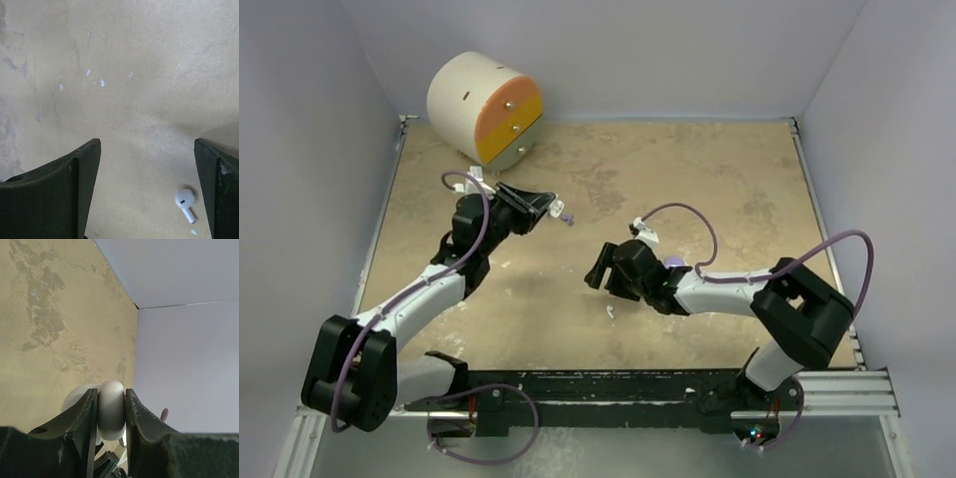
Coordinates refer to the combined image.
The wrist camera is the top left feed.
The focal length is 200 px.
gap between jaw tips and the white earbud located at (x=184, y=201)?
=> about 6.7 cm
